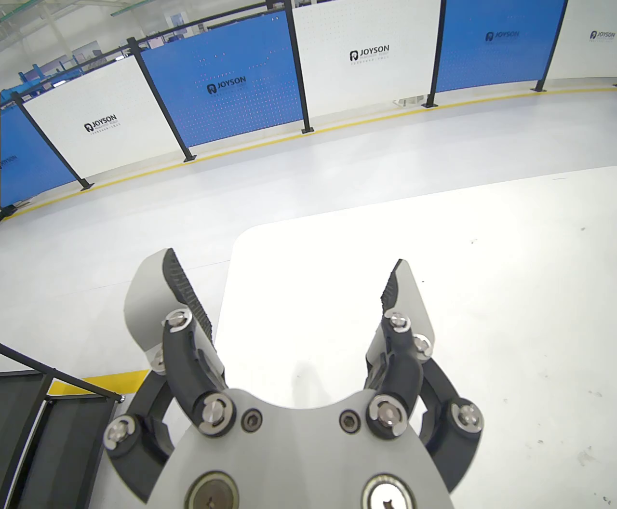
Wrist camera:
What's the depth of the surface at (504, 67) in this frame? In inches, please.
Approx. 88.7 inches.
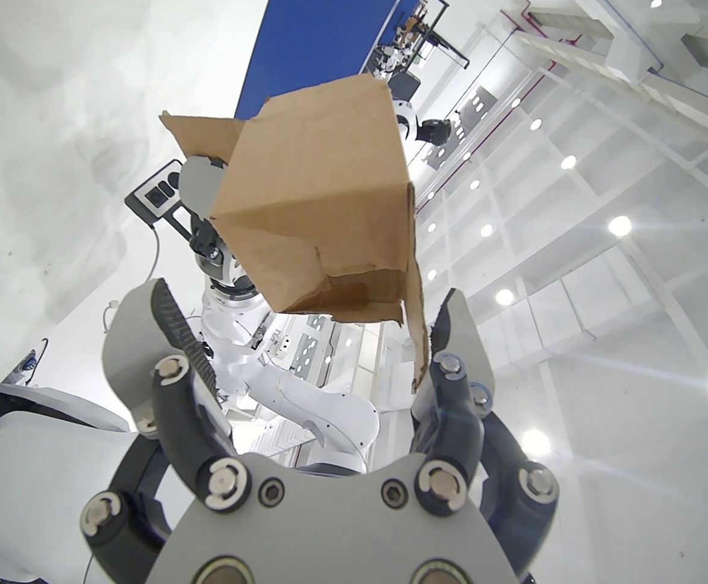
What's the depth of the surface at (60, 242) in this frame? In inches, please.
Approx. 9.4 inches.
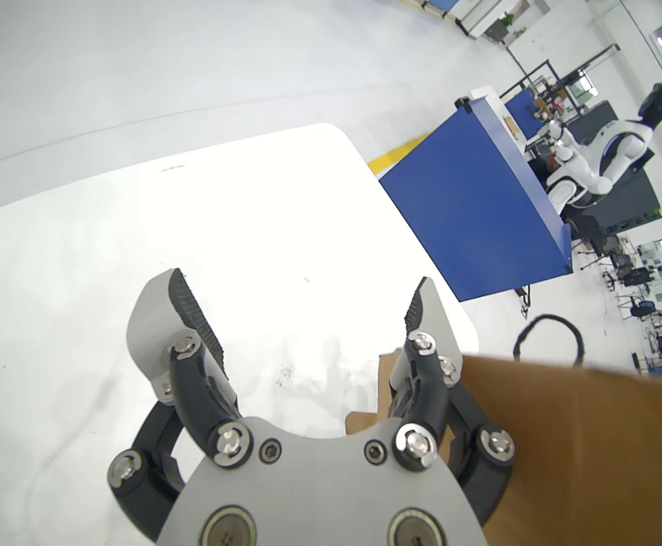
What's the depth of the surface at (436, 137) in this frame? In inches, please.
Approx. 30.1 inches.
